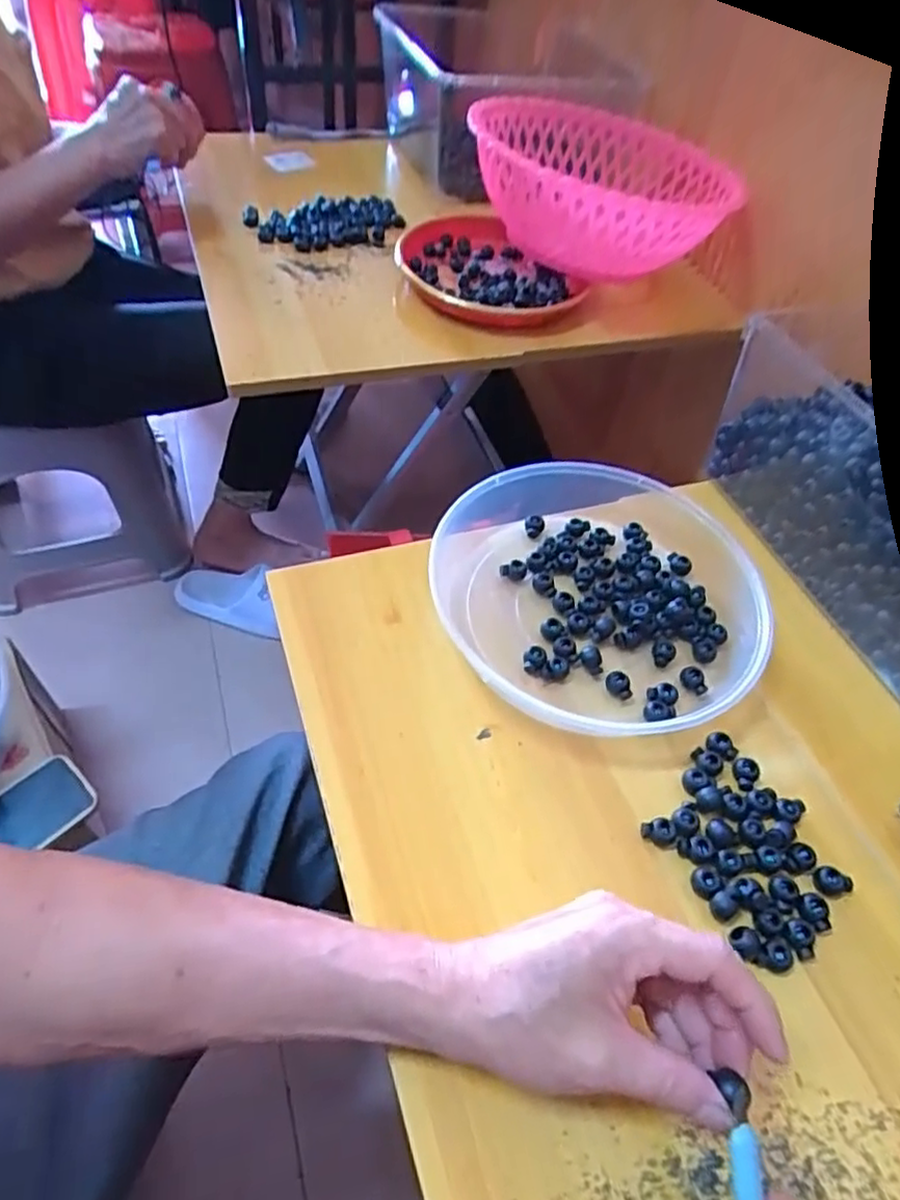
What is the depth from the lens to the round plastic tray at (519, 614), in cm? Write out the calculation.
Opposite edges: (431, 598), (770, 598)
Real size across the view ≈ 23.9 cm
Size in pixels = 770 - 431 = 339 px
Focal length ≈ 680 px
Depth = focal length · real size / size in pixels = 680 · 23.9 / 339 = 47.9 cm
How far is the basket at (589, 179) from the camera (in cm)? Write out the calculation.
Opposite edges: (467, 115), (744, 206)
Real size across the view ≈ 34.0 cm
Size in pixels = √((744 - 467)² + (206 - 115)²) = 292 px
Depth = focal length · real size / size in pixels = 680 · 34.0 / 292 = 79.2 cm
